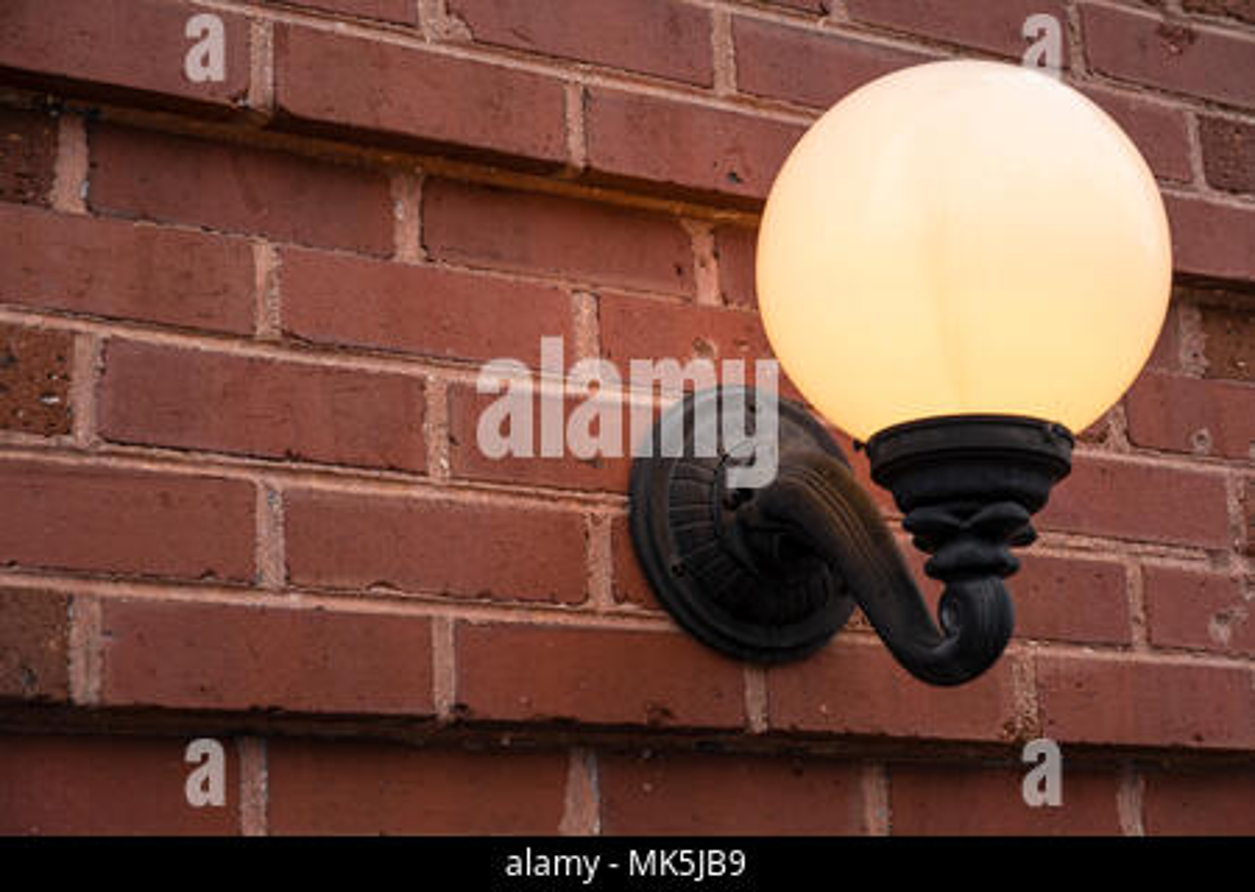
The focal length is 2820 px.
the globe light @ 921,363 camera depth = 137 cm
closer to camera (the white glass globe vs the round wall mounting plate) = the white glass globe
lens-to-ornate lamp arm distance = 147 cm
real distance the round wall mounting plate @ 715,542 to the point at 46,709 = 39 cm
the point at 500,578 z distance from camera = 153 cm
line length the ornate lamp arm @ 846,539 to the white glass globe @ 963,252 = 19 cm
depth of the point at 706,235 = 166 cm
